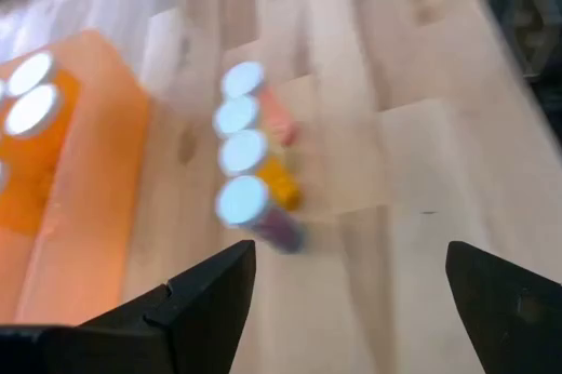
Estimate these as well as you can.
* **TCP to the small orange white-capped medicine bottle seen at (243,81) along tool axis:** 0.13 m
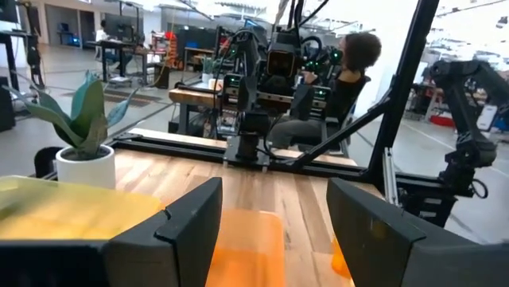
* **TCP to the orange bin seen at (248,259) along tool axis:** 0.23 m
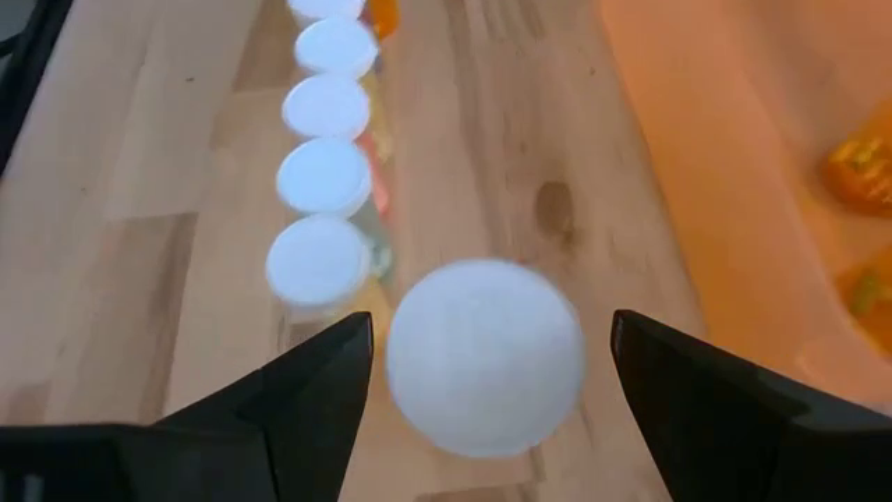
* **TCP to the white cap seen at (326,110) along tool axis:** 0.05 m
